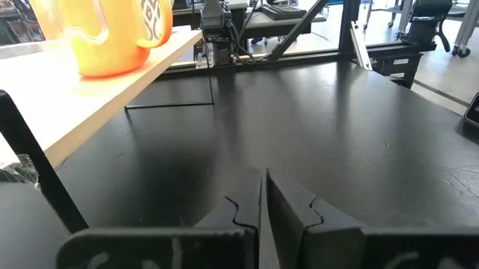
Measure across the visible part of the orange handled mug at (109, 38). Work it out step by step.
Real size ≈ 7.5 cm
Edges: (72, 38), (168, 38)
Apparent size = 168 - 72 = 96 px
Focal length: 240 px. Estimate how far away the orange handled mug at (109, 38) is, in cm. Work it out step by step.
Depth = focal length · real size / apparent size = 240 · 7.5 / 96 = 18.8 cm
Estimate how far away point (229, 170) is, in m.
0.33
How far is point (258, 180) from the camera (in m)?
0.09
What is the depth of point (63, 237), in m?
0.26
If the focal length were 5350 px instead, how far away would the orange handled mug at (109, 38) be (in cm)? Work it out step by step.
Depth = focal length · real size / apparent size = 5350 · 7.5 / 96 = 418.0 cm
